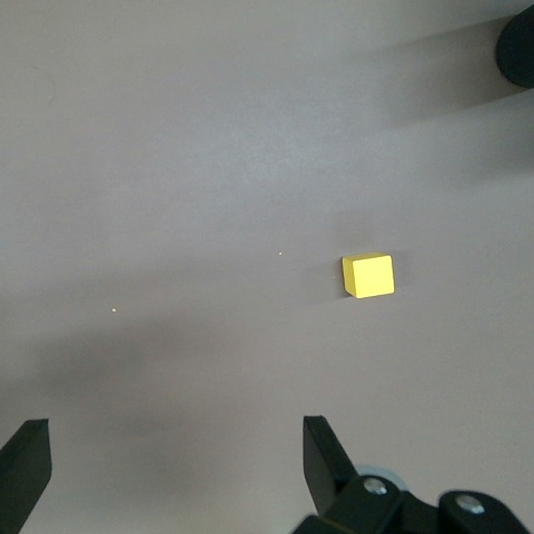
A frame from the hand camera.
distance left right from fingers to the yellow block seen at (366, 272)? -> Should be 221 mm right.
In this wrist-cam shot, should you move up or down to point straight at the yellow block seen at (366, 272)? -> The gripper should go up.
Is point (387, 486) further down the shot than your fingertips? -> Yes.
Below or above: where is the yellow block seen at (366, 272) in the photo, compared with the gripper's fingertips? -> In the photo, the yellow block seen at (366, 272) is above the gripper's fingertips.
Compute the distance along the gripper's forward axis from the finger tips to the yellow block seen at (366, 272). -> That'd be 388 mm.
